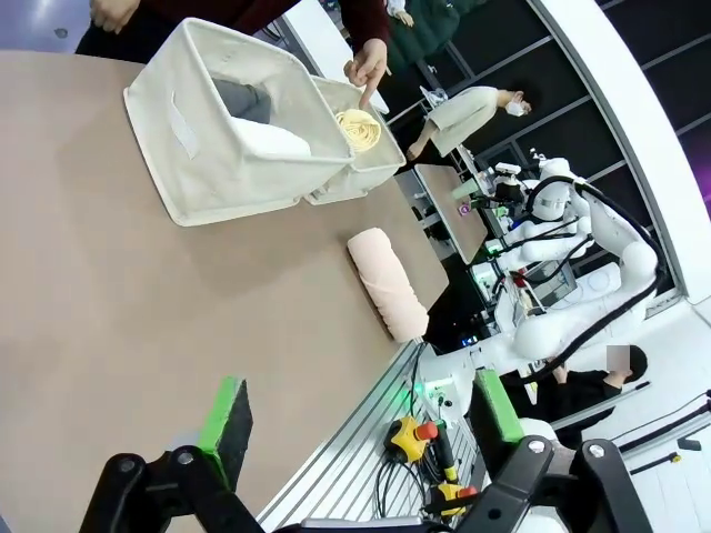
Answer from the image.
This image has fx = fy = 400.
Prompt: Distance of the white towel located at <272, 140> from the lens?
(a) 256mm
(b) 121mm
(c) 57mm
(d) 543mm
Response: d

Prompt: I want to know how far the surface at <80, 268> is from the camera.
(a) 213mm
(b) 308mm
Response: b

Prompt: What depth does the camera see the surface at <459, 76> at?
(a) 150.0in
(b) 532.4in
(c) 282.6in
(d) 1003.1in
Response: a

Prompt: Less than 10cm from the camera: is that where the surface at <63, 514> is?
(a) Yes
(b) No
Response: b

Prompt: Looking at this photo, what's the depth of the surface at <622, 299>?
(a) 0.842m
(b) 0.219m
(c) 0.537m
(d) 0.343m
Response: a

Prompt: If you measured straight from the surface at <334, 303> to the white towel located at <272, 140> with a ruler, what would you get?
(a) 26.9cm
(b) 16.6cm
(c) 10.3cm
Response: a

